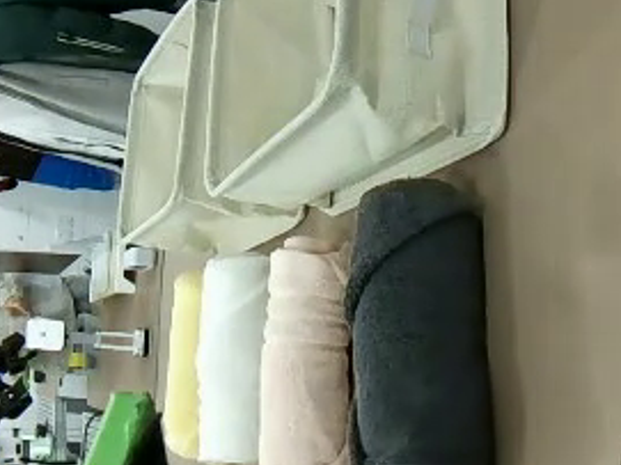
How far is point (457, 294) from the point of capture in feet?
1.64

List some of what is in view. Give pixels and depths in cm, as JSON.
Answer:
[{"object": "grey towel", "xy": [420, 347], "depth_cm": 48.6}]

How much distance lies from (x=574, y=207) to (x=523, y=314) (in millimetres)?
75

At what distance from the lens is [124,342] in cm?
235.7

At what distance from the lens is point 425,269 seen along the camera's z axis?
0.50 m

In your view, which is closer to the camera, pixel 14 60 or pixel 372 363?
pixel 372 363

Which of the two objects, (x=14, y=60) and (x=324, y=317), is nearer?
(x=324, y=317)

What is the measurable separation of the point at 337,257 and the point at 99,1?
5.596 ft

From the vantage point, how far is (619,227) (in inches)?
16.71

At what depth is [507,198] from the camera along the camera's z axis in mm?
520

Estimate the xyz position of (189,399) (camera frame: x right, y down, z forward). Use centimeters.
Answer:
(-14.1, 19.0, 93.2)

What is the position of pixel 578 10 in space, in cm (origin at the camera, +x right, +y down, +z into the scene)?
(16.0, -13.4, 47.0)

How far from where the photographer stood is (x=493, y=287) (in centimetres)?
52.5

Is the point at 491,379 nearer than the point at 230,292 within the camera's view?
Yes

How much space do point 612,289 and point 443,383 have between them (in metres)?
0.12

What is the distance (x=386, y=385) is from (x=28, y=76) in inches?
70.91

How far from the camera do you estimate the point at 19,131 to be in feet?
7.17

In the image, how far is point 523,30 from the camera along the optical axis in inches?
20.49
